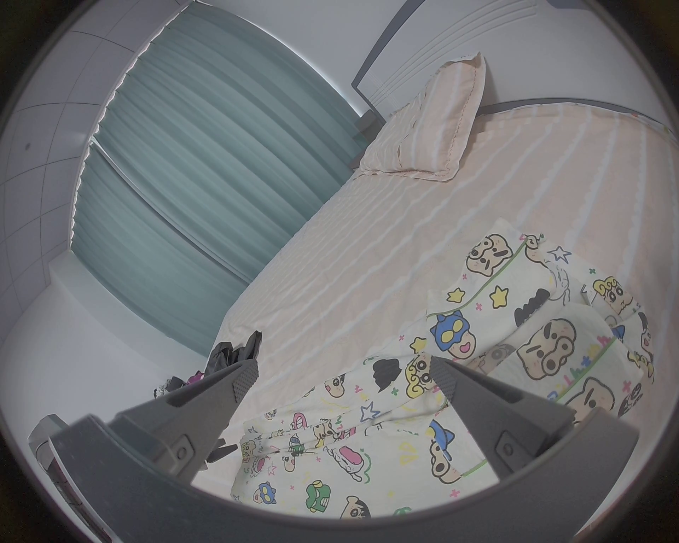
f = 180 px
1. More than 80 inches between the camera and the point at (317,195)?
nope
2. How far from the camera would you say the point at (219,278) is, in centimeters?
161 centimeters
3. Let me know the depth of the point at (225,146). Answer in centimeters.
111 centimeters
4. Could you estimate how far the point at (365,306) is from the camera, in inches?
12 inches
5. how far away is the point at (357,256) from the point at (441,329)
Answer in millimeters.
288 millimeters
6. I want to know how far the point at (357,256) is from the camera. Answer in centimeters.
43 centimeters
